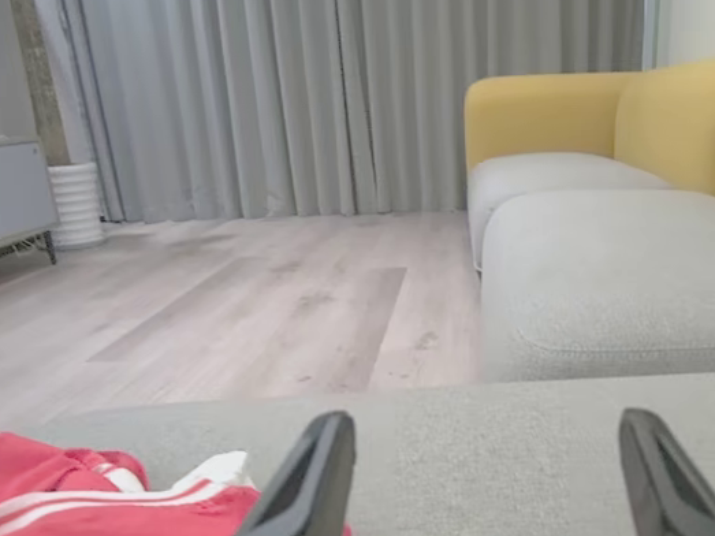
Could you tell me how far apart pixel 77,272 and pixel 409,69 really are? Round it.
196 cm
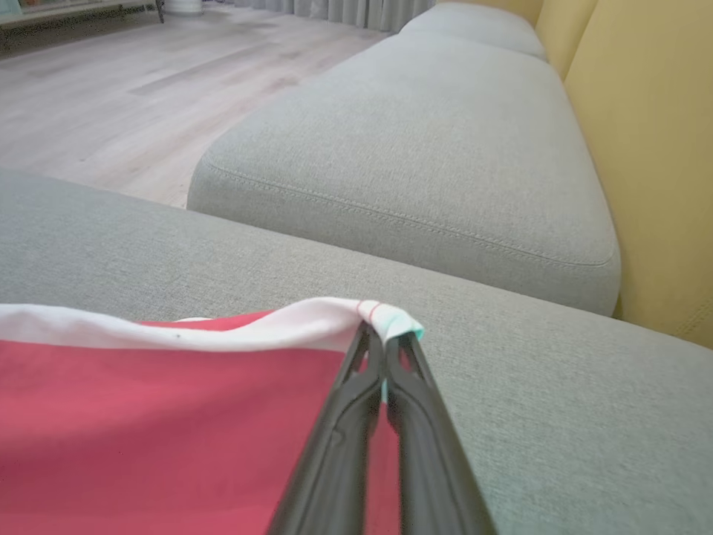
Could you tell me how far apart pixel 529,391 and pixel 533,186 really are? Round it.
33 cm
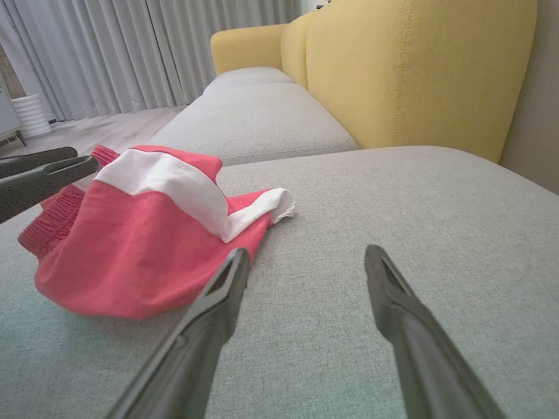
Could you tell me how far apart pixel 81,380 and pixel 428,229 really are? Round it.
29 cm
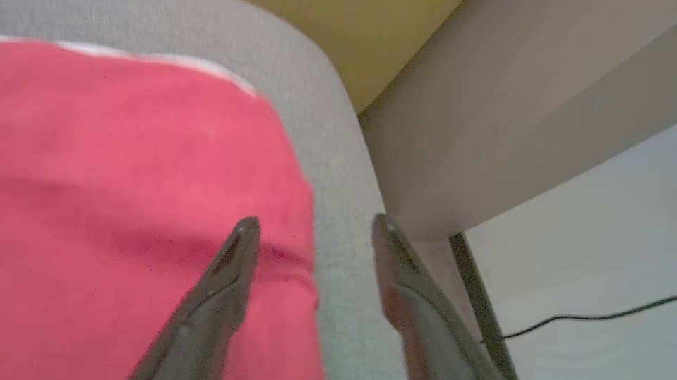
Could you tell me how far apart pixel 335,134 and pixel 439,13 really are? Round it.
28 cm
